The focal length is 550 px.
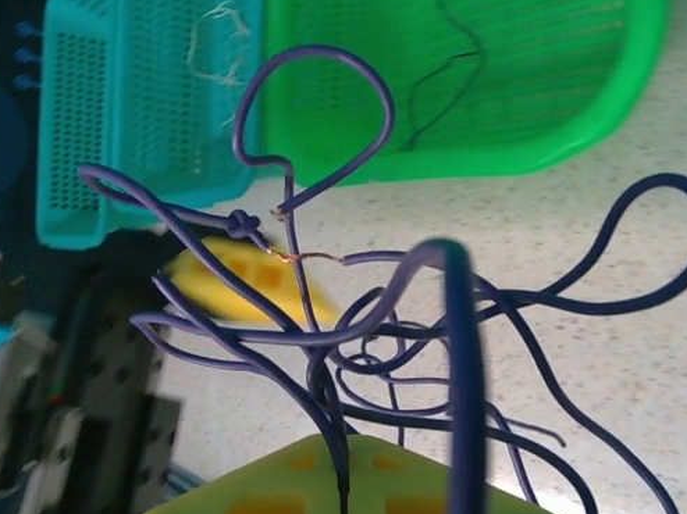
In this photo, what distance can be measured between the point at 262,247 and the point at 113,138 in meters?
0.432

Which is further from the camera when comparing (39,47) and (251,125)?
(39,47)

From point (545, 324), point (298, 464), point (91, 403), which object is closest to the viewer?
point (298, 464)

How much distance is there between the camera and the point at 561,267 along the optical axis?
342 mm

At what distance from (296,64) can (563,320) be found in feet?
0.845

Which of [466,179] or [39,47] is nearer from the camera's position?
[466,179]

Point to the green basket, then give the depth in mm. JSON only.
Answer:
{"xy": [516, 45], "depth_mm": 362}

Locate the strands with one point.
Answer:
[349,339]

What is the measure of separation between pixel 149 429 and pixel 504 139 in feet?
0.922

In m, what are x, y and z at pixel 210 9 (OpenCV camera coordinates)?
(-0.153, -0.286, 0.623)

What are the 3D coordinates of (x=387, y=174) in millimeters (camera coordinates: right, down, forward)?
(25, -48, 316)

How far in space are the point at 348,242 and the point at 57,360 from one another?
11.99 inches

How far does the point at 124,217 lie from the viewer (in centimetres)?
59.6

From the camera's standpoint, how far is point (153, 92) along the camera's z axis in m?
0.590

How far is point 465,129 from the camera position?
0.389 m

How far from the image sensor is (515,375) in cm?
36.2

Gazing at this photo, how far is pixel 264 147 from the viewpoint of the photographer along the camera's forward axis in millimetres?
394

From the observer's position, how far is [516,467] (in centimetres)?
34.8

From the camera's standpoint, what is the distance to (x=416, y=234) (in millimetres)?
421
